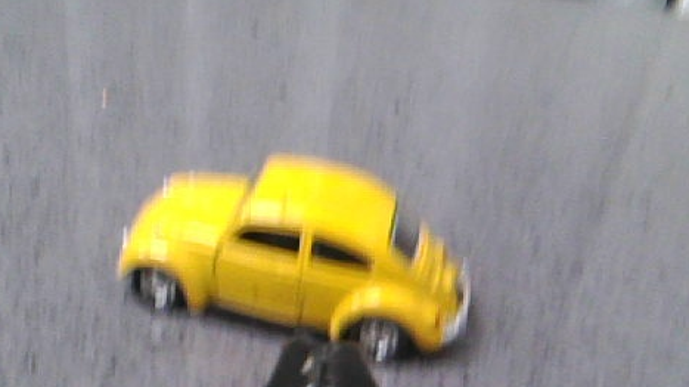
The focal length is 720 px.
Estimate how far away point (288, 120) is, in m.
0.35
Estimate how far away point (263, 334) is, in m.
0.22
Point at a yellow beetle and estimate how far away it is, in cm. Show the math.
Position in the image: (313, 245)
Edges: (140, 211), (467, 287)
Apparent span = sqrt((467 - 140)^2 + (287 - 211)^2) = 336 px
Real span ≈ 10.7 cm
Distance = focal length * real span / apparent span = 720 * 10.7 / 336 = 22.9 cm
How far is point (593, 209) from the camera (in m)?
0.31
